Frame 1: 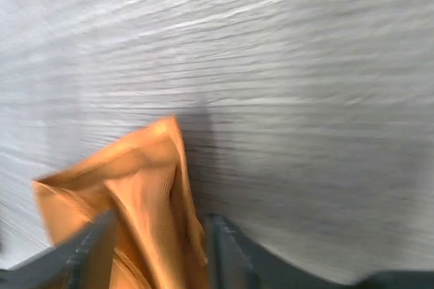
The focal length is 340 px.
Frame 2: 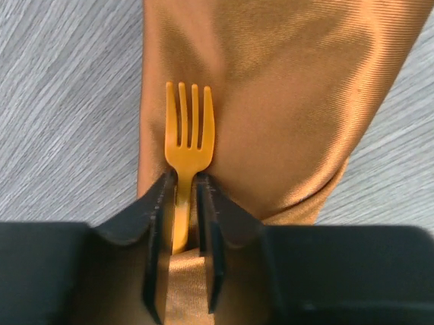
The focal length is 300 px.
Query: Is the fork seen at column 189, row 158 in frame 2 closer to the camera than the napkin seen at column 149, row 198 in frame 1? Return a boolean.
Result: true
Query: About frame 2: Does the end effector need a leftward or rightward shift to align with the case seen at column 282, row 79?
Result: right
